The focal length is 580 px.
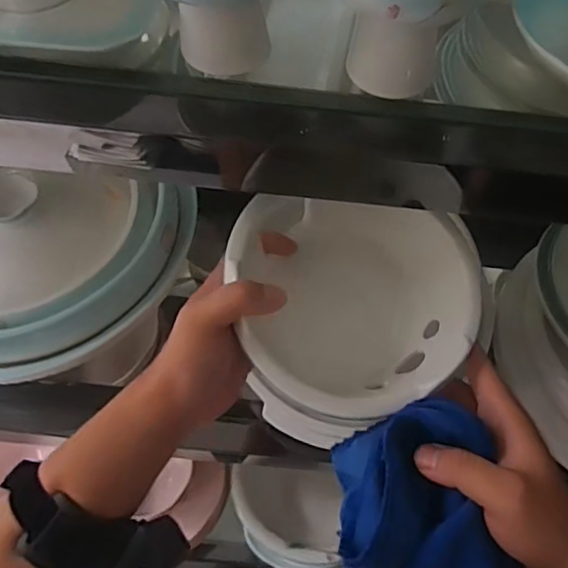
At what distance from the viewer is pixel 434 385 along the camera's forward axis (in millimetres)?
378

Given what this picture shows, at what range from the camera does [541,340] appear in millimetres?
561

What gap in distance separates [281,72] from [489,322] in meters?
0.334

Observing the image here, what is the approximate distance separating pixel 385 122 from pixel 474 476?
0.237m

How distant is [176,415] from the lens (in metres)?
0.385

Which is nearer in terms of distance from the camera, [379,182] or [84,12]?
[84,12]

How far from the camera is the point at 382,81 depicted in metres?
0.355

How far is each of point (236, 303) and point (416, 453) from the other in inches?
5.61

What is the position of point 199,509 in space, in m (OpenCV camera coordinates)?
(-0.103, 0.290, 0.820)

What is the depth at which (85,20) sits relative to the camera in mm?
394

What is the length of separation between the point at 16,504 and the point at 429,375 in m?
0.263

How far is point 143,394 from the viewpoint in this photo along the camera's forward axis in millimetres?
379

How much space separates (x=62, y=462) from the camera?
379 mm

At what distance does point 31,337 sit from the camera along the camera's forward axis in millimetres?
590

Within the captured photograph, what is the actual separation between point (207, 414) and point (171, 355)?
0.180ft

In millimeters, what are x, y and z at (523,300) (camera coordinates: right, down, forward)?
(257, 16, 592)

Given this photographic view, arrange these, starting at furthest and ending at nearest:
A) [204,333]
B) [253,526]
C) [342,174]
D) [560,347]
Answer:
1. [253,526]
2. [560,347]
3. [342,174]
4. [204,333]

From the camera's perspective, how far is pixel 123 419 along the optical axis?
0.379 meters

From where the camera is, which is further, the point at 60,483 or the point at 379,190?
the point at 379,190

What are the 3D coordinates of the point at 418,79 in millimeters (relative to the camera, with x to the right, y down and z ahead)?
(87, -132, 349)

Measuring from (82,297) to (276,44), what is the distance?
0.299 metres

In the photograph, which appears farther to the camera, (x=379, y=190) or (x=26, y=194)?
(x=26, y=194)

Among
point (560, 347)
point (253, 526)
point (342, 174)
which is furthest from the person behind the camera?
point (253, 526)
